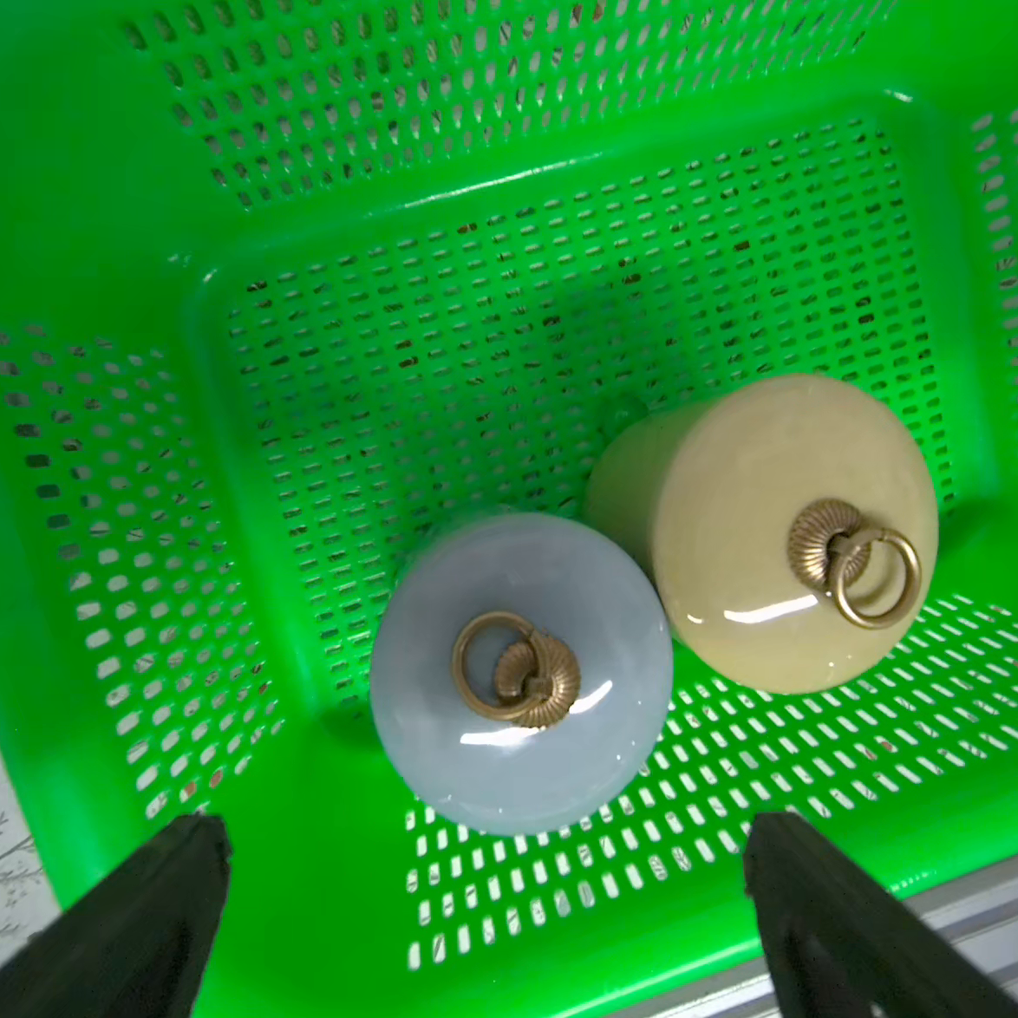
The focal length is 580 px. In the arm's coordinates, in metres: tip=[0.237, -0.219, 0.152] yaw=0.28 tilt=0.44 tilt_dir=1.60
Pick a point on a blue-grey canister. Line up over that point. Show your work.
Blue-grey canister: at (476, 766)
Spot straight below the gripper: (488, 731)
Offset right in the image ≈ -0.002 m
Offset up in the image ≈ -0.009 m
Image right, in the arm's axes = (cos(yaw), sin(yaw)) = (cos(0.28), sin(0.28)) = (0.961, 0.276)
Image up, in the arm's axes = (-sin(yaw), cos(yaw)) = (-0.276, 0.961)
Move = offset right · image right + offset up · image up = -0.002 · (0.961, 0.276) + (-0.009) · (-0.276, 0.961) = (0.001, -0.009) m
New position = tip + move = (0.237, -0.219) + (0.001, -0.009) = (0.238, -0.228) m
Distance to move = √(0.001² + (-0.009)²) = 0.009 m
Lined up before the move (within 0.02 m)? 0.009 < 0.02, so yes
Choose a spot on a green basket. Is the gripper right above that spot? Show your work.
Green basket: at (69, 271)
Spot straight below the gripper: (488, 731)
Offset right in the image ≈ -0.110 m
Offset up in the image ≈ 0.111 m
Image right, in the arm's axes = (cos(yaw), sin(yaw)) = (cos(0.28), sin(0.28)) = (0.961, 0.276)
Image up, in the arm's axes = (-sin(yaw), cos(yaw)) = (-0.276, 0.961)
Move = offset right · image right + offset up · image up = -0.110 · (0.961, 0.276) + 0.111 · (-0.276, 0.961) = (-0.136, 0.076) m
New position = tip + move = (0.237, -0.219) + (-0.136, 0.076) = (0.101, -0.143) m
Distance to move = √((-0.136)² + 0.076²) = 0.156 m
Lined up (within 0.02 m)? 0.156 ≥ 0.02, so no
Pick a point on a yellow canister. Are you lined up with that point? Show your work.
Yellow canister: at (729, 559)
Spot straight below the gripper: (488, 731)
Offset right in the image ≈ 0.063 m
Offset up in the image ≈ 0.037 m
Image right, in the arm's axes = (cos(yaw), sin(yaw)) = (cos(0.28), sin(0.28)) = (0.961, 0.276)
Image up, in the arm's axes = (-sin(yaw), cos(yaw)) = (-0.276, 0.961)
Move = offset right · image right + offset up · image up = 0.063 · (0.961, 0.276) + 0.037 · (-0.276, 0.961) = (0.050, 0.053) m
New position = tip + move = (0.237, -0.219) + (0.050, 0.053) = (0.287, -0.166) m
Distance to move = √(0.050² + 0.053²) = 0.073 m
Lined up (within 0.02 m)? 0.073 ≥ 0.02, so no
